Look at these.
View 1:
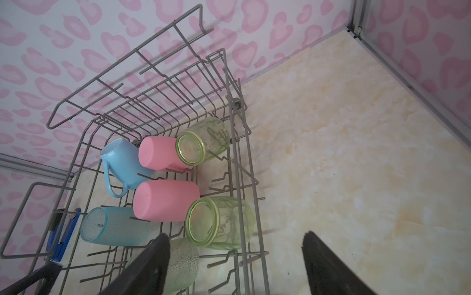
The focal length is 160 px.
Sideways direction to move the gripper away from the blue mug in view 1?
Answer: right
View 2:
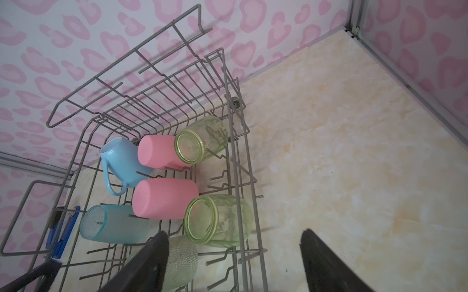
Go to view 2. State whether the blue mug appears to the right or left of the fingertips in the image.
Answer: left
